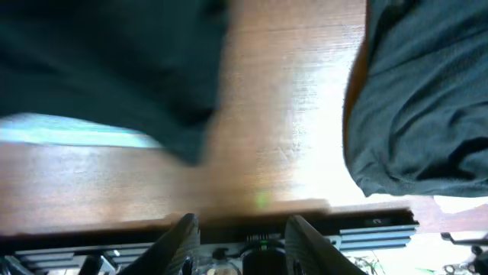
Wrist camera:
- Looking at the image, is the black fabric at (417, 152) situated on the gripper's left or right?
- It's right for the black fabric at (417, 152).
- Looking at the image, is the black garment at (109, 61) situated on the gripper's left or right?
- It's left for the black garment at (109, 61).
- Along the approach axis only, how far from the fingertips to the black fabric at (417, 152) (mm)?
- Approximately 139mm.
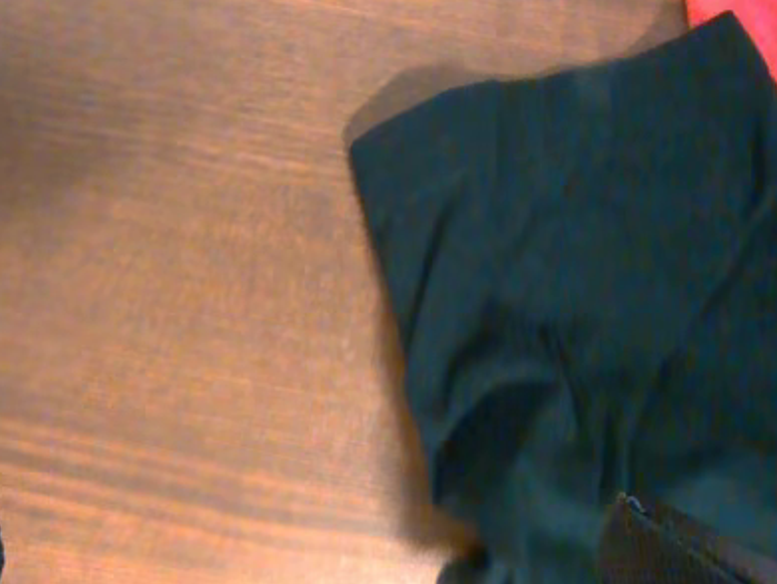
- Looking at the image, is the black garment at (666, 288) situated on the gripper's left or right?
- It's right for the black garment at (666, 288).
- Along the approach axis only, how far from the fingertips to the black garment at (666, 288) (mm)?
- Approximately 219mm.
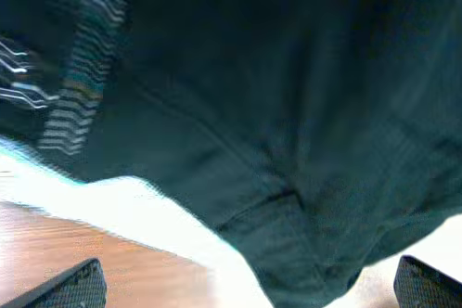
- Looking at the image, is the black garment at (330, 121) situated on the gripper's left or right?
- It's right for the black garment at (330, 121).
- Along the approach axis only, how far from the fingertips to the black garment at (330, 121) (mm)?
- Approximately 69mm.
